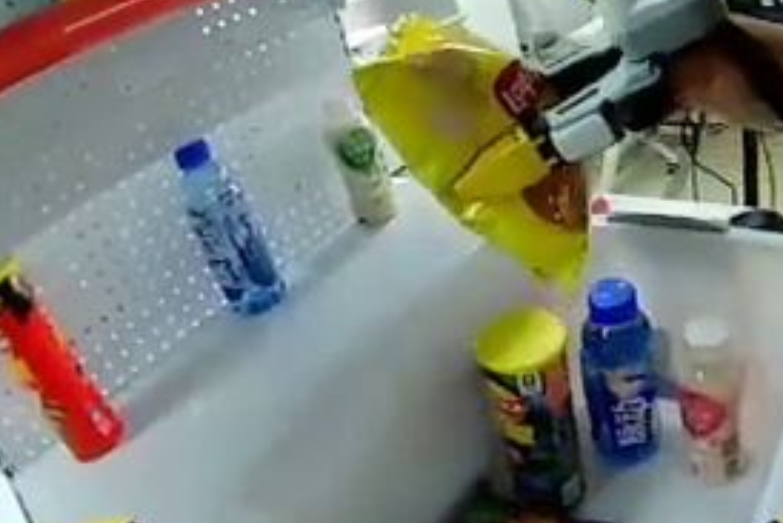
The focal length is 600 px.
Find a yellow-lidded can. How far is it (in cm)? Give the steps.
Position in the image: (524, 341)
Edges: (496, 412), (570, 404)
Span in the image = √((570 − 496)² + (412 − 404)²) = 74 px
Actual span ≈ 5.8 cm
Distance = focal length × actual span / span in the image = 600 × 5.8 / 74 = 47.0 cm
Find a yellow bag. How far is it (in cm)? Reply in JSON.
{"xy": [441, 92], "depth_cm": 31.6}
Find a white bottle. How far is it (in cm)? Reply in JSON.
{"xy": [707, 370], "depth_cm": 43.4}
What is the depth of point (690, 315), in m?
0.501
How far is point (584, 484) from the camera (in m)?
0.531
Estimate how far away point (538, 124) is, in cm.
32.4
